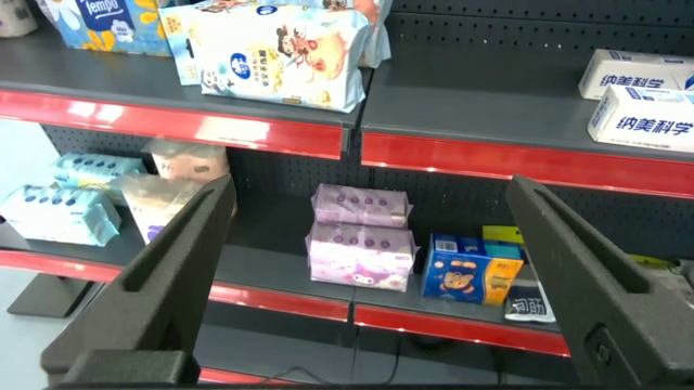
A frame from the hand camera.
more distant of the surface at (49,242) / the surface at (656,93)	surface at (49,242)
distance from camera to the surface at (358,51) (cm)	42.0
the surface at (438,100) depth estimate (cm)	47.6
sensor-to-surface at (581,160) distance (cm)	39.8
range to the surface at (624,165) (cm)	39.5
